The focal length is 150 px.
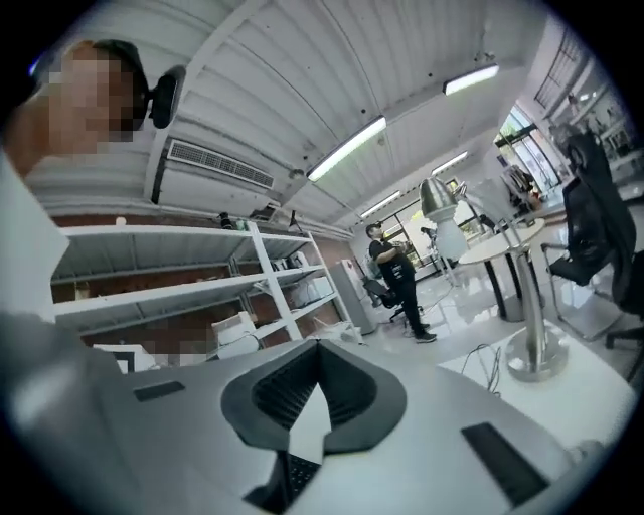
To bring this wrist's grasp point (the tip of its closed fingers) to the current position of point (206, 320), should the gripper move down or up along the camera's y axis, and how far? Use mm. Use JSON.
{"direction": "down", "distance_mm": 534}

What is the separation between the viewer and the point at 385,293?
277.3cm

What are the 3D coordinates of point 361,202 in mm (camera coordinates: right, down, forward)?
(1090, -1556, 3839)

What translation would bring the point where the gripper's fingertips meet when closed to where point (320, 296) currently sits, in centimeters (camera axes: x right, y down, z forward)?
(0.3, 37.5, 170.8)

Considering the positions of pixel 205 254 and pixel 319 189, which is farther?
pixel 319 189

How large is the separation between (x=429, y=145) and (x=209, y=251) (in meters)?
4.549

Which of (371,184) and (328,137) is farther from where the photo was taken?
(371,184)

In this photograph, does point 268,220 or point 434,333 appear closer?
point 434,333

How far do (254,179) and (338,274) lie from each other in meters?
2.157

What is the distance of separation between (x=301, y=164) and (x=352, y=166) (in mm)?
1081

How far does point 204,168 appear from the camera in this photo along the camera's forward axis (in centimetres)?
118.6

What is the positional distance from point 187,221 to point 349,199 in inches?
138.31

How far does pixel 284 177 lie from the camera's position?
2.261 m

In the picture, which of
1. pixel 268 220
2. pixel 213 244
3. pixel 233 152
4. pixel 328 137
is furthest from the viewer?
pixel 268 220

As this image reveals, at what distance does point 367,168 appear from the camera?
282.9 centimetres

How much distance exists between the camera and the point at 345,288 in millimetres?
2889

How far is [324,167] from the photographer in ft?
5.990

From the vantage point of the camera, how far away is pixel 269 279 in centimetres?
131.6

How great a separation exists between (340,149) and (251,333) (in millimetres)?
2130

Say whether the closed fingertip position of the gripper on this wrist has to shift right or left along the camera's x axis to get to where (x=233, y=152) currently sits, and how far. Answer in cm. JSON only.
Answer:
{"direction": "left", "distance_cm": 104.8}

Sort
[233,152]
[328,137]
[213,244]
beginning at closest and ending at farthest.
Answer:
[213,244], [233,152], [328,137]

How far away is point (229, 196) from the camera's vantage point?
5.517ft

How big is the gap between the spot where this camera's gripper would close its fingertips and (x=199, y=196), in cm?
210.1

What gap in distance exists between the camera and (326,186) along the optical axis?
2934 mm

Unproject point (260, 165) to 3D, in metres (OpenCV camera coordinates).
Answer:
(-0.847, -1.336, 1.842)

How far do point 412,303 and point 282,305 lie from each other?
1618 mm

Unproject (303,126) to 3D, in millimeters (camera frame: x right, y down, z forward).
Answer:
(-219, -1697, 1541)
